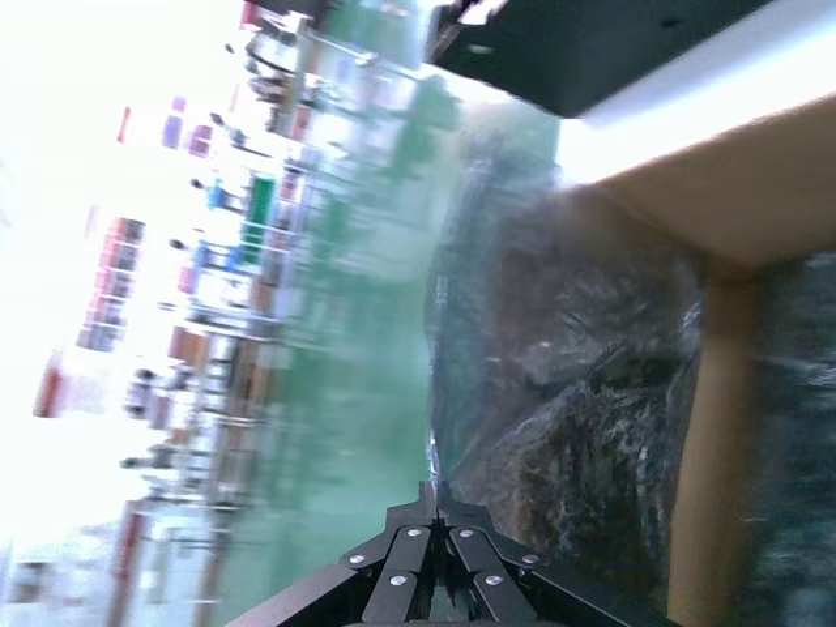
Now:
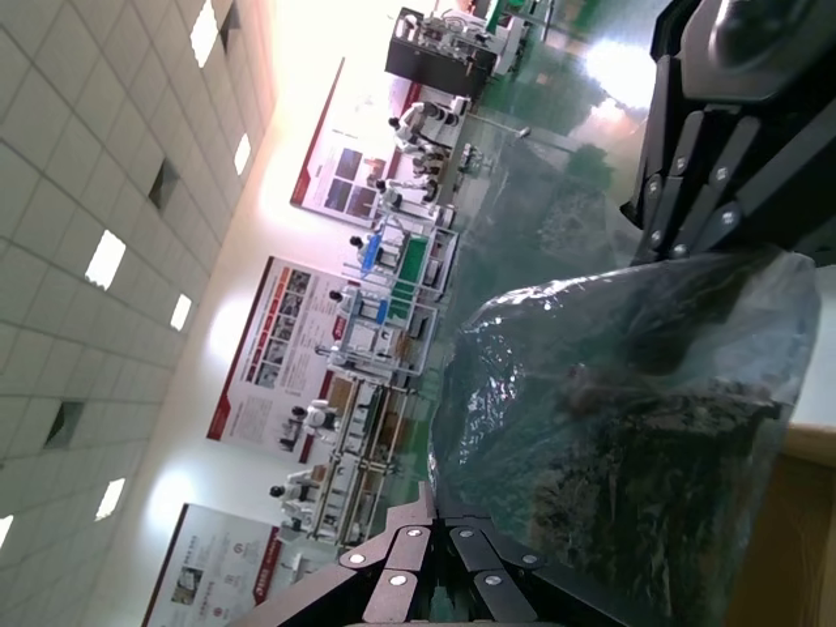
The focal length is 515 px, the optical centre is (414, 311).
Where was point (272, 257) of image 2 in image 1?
[95, 207]
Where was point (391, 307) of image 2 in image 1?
[241, 253]
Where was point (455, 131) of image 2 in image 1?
[293, 52]
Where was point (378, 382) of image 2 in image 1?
[234, 333]
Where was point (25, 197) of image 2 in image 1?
out of view
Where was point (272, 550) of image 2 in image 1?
[129, 525]
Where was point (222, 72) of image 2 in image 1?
out of view
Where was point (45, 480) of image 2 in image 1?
out of view
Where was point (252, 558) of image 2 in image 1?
[107, 537]
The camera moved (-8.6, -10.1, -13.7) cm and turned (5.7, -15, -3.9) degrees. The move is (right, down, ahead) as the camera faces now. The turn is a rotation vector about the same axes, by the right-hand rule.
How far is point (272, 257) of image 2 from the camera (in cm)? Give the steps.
Match in image 1: (95, 207)
Lens distortion: small
Without the rotation = (95, 207) rotated by (-5.7, 15, 3.9) degrees = (267, 254)
Disparity in x = 267 - 272 = -5 px, too small to triangulate
Depth: about 795.3 cm
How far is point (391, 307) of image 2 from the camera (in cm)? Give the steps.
Match in image 1: (241, 253)
Lens distortion: small
Without the rotation = (241, 253) rotated by (-5.7, 15, 3.9) degrees = (385, 300)
Disparity in y = 300 - 307 = -7 px, too small to triangulate
Depth: about 658.1 cm
